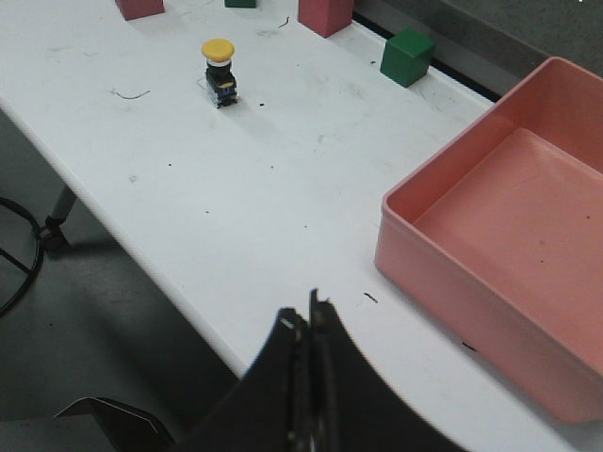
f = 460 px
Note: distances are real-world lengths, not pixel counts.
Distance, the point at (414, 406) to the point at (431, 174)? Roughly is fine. about 21cm
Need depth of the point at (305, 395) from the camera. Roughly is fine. about 9cm
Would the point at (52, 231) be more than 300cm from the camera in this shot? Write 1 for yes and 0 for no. 0
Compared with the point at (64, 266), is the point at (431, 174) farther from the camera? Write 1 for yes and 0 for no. 0
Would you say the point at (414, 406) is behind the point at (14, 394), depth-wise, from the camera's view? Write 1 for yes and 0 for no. 0
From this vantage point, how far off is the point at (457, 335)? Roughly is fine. about 43cm
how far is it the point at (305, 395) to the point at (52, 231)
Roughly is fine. about 135cm
